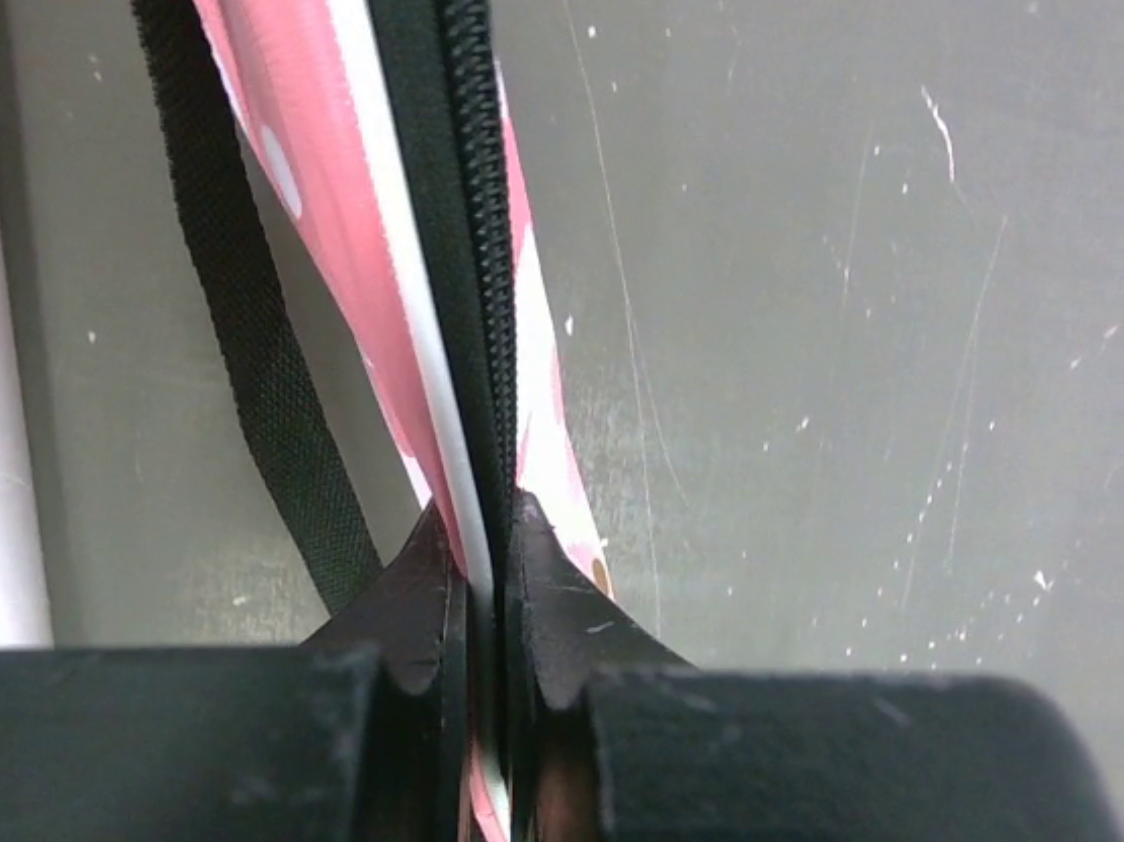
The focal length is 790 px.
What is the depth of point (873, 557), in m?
0.35
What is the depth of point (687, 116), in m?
0.29
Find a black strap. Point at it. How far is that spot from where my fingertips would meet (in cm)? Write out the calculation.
Where the fingertips would meet: pixel (491, 512), depth ≈ 14.9 cm
Black strap: pixel (280, 413), depth ≈ 27.8 cm
Ahead = object depth − fingertip depth = 27.8 − 14.9 = 12.9 cm
Right of the fingertips ≈ -7.3 cm
Down from the fingertips ≈ -1.8 cm
Total distance = √(ahead² + right² + down²) = √(12.9² + (-7.3)² + (-1.8)²) = 14.9 cm
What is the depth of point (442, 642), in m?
0.08
